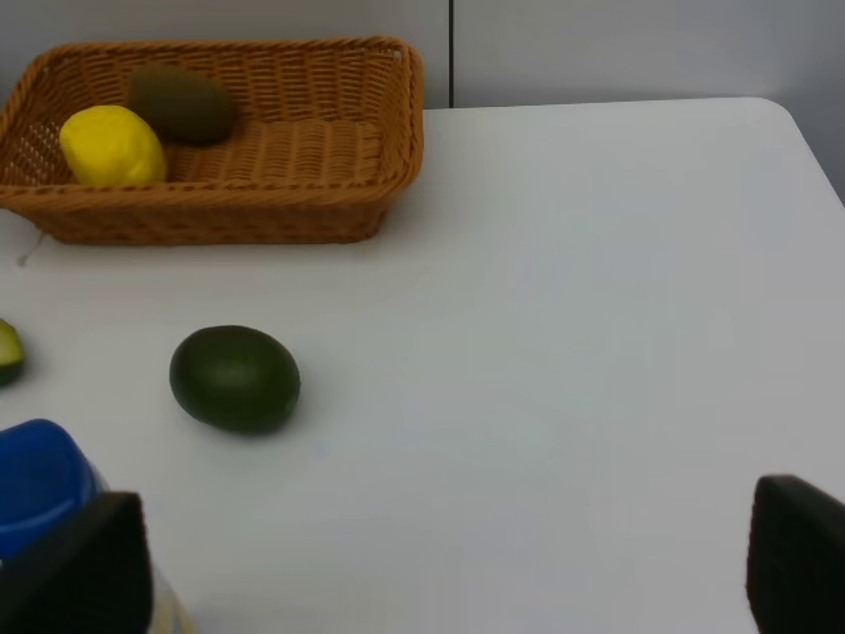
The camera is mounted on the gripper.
To line the bottle cap at pixel (40,482) up with the gripper, the robot's other arm would have to move it in this image to the right.
The bottle cap at pixel (40,482) sits, compared with the green fruit at pixel (236,381), to the left in the photo.
The green fruit at pixel (236,381) is the target; the vertical direction the bottle cap at pixel (40,482) needs to travel in the image is up.
toward the bottle cap at pixel (40,482), the camera-relative depth direction for the green fruit at pixel (236,381): closer
